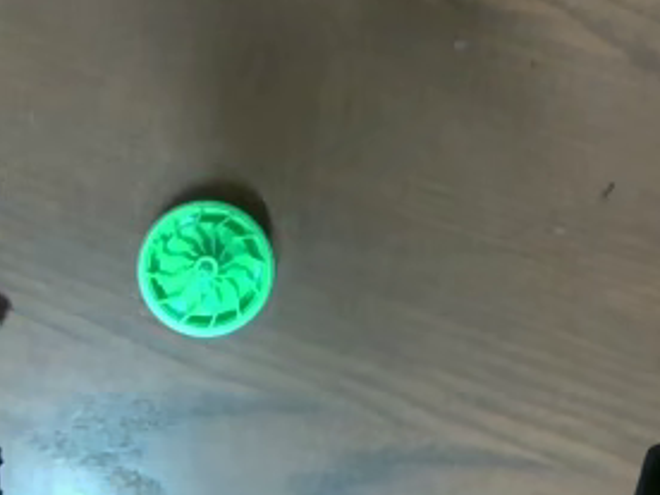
The green round toy seen at x=209, y=257 is approximately 2 inches in width.
Seen from the camera, the green round toy seen at x=209, y=257 lies at a depth of 12 inches.
